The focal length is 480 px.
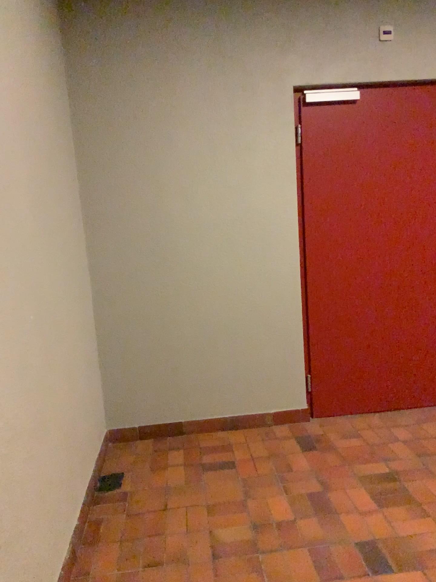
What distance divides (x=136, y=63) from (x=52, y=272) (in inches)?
58.9

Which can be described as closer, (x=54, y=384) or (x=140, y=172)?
(x=54, y=384)

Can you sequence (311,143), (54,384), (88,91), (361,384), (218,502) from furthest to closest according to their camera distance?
(361,384) → (311,143) → (88,91) → (218,502) → (54,384)

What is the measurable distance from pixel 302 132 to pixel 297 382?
1.64m

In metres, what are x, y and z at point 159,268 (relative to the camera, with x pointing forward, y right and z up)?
(3.07, -0.37, 0.10)

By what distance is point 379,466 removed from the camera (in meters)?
2.65

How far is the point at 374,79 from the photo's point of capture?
3.03 m

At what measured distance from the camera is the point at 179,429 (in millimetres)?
3217

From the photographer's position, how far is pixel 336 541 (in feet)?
6.83

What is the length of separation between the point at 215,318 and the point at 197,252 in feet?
1.46

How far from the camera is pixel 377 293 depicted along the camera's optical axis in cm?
326

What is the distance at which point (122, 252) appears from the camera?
304 centimetres

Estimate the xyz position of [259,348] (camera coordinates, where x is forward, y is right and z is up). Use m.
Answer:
(3.20, 0.28, -0.42)

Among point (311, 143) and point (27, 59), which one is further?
point (311, 143)

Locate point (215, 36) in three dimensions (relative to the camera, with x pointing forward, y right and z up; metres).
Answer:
(2.90, -0.01, 1.49)

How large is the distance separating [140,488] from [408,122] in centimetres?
274

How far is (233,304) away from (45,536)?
5.73 feet

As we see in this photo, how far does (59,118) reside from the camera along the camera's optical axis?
100 inches

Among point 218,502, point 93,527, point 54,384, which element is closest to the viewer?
point 54,384

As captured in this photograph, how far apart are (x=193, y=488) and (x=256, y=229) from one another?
158cm

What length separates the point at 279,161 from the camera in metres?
3.04

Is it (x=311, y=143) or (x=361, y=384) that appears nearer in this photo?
(x=311, y=143)

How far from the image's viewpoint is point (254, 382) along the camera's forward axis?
10.6ft
